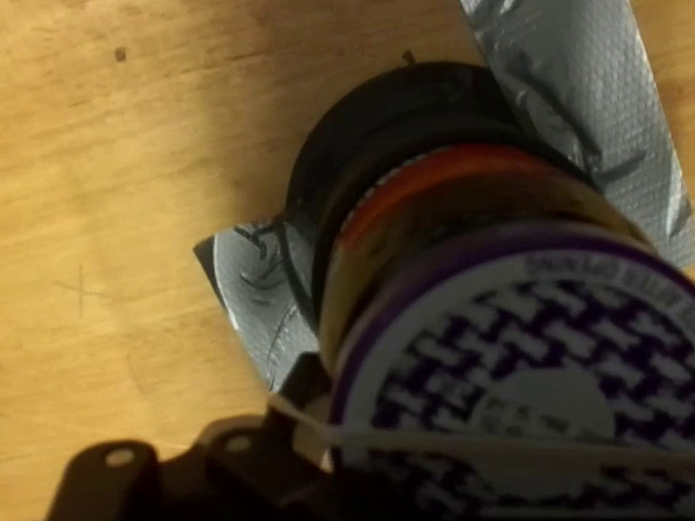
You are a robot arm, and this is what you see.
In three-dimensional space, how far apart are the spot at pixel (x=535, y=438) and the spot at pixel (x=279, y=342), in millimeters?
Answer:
154 millimeters
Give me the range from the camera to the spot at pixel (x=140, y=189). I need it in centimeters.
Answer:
22.6 centimeters
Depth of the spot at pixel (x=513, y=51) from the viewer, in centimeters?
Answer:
20.7 centimeters
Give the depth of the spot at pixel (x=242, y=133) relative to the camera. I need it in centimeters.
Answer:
21.9 centimeters
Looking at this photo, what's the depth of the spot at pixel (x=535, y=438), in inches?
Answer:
3.8 inches
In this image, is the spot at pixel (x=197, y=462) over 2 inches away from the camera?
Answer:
yes
